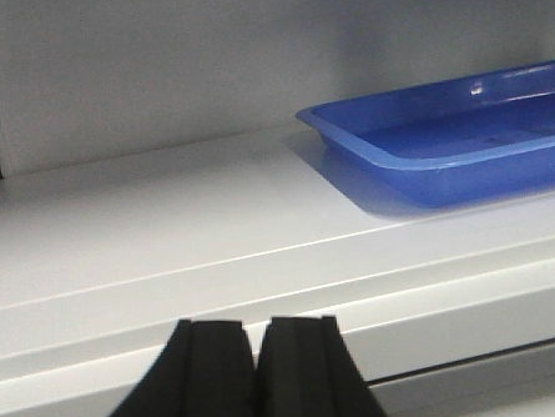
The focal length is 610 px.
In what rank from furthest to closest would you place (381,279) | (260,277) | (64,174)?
(64,174) > (260,277) > (381,279)

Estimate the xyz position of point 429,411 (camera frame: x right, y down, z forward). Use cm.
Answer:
(6.4, 8.5, 26.3)

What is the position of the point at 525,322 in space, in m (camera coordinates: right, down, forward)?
(0.102, 0.047, 0.258)

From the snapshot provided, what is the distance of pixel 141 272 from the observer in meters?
0.321

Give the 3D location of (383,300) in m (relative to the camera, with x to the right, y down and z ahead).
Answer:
(0.045, 0.039, 0.264)

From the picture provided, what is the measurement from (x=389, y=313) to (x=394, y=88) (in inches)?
18.63

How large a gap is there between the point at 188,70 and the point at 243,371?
1.881 feet

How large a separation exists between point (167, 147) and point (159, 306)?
0.400 metres

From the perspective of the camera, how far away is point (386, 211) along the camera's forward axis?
351 mm

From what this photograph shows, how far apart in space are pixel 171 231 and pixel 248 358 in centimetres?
29.0

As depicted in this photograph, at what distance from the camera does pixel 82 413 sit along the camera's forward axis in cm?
23.2

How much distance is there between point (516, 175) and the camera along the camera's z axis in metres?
0.329

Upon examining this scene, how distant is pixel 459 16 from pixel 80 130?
423 mm

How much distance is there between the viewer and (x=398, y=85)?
68.4 centimetres

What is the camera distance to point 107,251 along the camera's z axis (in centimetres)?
36.3

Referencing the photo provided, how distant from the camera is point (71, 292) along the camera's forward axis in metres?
0.310

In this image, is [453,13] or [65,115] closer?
[65,115]

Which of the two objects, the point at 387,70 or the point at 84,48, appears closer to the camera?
the point at 84,48

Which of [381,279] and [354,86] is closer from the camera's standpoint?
[381,279]

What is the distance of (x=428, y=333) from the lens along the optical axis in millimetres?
250

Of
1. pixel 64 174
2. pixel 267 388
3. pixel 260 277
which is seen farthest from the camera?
pixel 64 174

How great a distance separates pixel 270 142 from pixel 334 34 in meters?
0.159

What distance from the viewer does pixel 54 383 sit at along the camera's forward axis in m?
0.239
